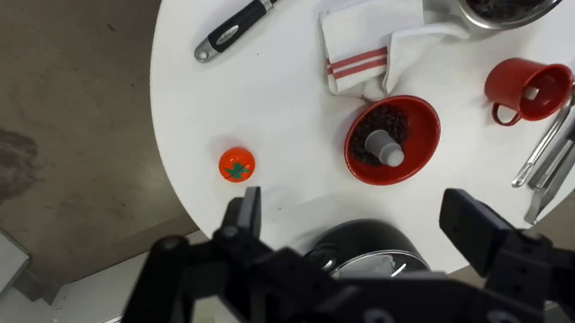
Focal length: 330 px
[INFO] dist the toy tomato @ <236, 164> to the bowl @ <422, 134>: 324 millimeters
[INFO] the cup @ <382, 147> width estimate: 40 millimeters
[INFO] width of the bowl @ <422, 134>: 163 millimeters
